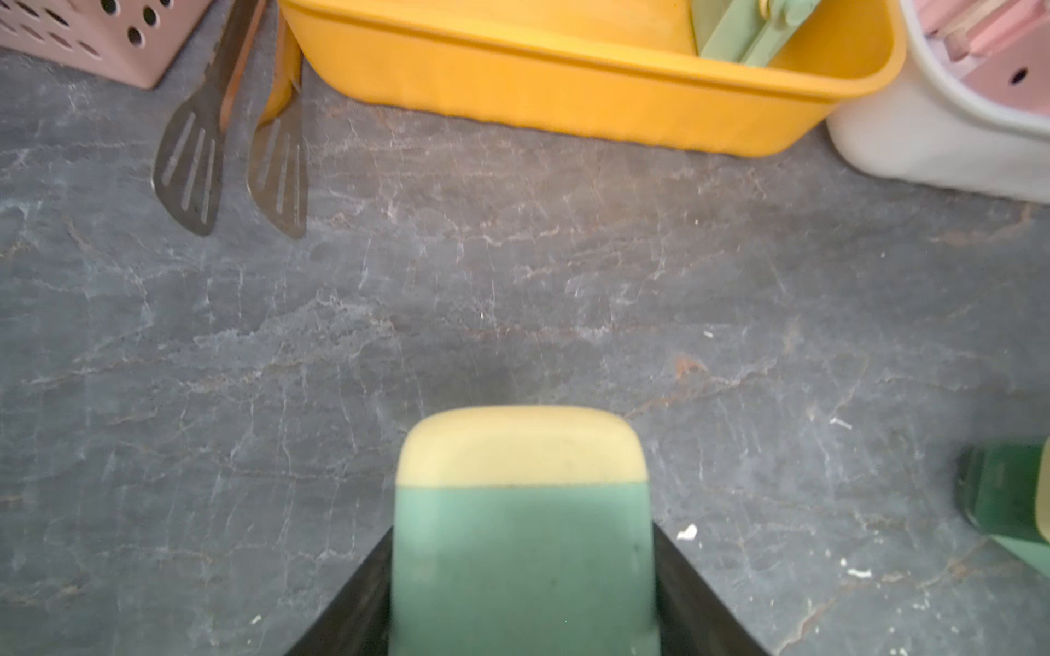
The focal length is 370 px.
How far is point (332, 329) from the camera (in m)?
0.195
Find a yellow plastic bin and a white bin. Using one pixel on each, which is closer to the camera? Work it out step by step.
Yellow plastic bin: at (577, 66), depth: about 18.0 cm
White bin: at (927, 133), depth: about 21.9 cm
Depths: 18.0 < 21.9
Closer to the camera: yellow plastic bin
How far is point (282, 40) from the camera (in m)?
0.206
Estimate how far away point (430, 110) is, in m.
0.226
